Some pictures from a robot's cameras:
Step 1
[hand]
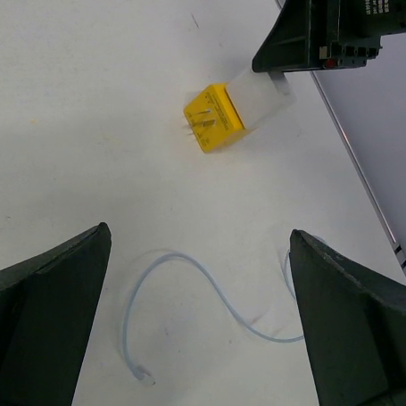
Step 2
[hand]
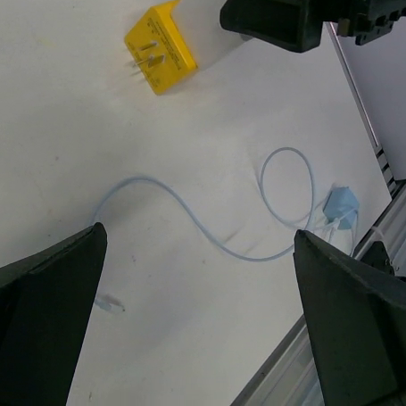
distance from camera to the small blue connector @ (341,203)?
47.1 cm.
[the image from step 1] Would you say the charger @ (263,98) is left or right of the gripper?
Right.
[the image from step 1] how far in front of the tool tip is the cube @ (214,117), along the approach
23.3 cm.
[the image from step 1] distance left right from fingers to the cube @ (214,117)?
0.5 cm right.
